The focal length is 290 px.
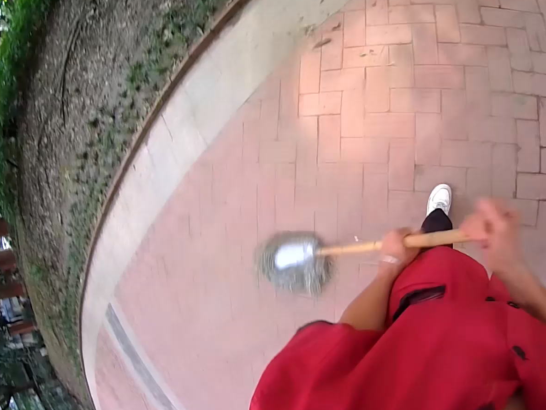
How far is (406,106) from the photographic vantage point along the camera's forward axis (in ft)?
3.567

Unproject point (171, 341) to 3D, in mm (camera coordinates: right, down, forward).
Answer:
(-901, 1123, 2093)

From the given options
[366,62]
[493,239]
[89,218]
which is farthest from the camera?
[89,218]

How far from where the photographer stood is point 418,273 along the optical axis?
1.538 feet

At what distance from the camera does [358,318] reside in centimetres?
44.4

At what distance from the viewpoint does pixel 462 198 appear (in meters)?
1.006

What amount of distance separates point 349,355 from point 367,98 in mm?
1185

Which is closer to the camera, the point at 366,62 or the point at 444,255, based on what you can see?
the point at 444,255

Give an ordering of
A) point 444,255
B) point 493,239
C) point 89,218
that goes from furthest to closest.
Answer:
point 89,218, point 444,255, point 493,239

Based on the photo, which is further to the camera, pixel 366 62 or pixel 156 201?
pixel 156 201

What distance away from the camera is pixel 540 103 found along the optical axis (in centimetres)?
75.2

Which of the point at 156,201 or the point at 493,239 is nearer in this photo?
the point at 493,239

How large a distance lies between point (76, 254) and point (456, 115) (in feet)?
13.341

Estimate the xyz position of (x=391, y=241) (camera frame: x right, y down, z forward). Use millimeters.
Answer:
(243, 78, 551)

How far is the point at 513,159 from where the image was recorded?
86.4 centimetres

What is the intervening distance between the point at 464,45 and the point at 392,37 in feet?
1.125

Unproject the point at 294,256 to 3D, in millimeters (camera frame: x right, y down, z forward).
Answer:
(102, 247, 1361)

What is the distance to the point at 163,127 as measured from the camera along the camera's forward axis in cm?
194.5

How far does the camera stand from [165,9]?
1818mm

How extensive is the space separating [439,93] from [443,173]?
36.2 centimetres

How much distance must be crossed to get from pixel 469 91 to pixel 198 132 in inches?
61.17

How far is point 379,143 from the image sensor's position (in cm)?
117.7

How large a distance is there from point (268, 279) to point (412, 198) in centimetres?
82.0
